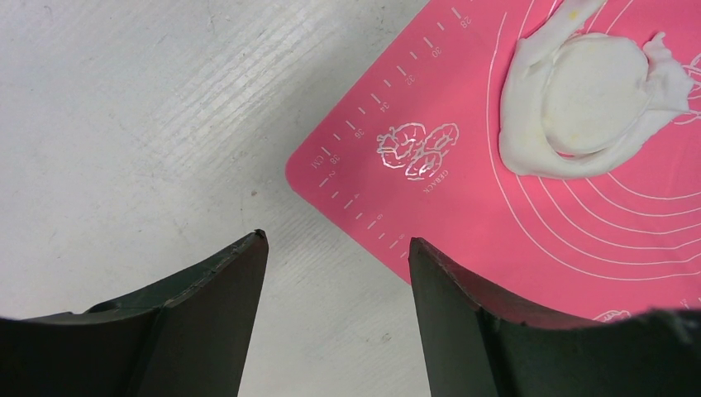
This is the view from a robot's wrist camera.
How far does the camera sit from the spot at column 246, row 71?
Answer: 17.6 centimeters
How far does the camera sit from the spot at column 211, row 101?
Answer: 17.9 centimeters
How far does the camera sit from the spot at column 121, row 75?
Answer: 17.0 centimeters
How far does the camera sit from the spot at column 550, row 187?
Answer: 21.4 centimeters
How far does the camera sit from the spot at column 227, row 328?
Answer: 10.6 centimeters
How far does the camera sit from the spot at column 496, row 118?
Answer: 19.7 centimeters
